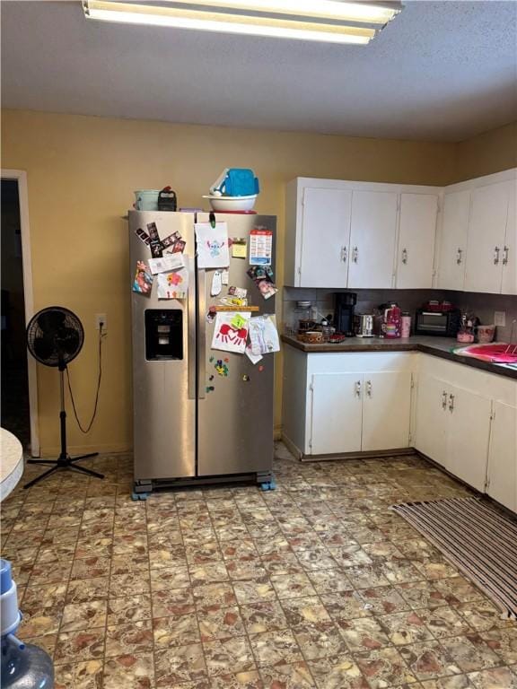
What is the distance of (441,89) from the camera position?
2986 millimetres

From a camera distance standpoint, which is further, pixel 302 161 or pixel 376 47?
pixel 302 161

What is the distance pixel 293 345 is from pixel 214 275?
1067 millimetres

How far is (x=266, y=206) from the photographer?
4035 millimetres

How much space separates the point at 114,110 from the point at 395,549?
3.28 meters

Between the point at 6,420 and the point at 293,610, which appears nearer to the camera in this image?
the point at 293,610

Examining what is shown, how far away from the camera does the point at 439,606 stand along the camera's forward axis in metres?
2.20

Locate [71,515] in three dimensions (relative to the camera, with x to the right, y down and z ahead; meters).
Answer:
(-1.09, 0.99, 2.95)

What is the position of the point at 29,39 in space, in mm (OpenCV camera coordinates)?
(-1082, -1438, 2389)

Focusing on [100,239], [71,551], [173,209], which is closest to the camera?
[71,551]

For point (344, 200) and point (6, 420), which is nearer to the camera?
point (344, 200)

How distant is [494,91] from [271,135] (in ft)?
5.25

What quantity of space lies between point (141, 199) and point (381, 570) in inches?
97.9

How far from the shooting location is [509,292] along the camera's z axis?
333 centimetres

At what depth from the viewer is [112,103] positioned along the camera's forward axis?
332 centimetres

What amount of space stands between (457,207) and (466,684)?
3.13 m

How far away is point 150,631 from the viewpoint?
6.64 feet

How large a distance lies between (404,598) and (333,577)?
1.08ft

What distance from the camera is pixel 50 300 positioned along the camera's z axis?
146 inches

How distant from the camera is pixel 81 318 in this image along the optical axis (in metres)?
3.77

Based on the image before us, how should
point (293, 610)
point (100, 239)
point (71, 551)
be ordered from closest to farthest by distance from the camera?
1. point (293, 610)
2. point (71, 551)
3. point (100, 239)

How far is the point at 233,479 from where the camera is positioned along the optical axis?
3.37 m

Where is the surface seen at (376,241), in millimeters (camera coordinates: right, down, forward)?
(919, -800, 3939)
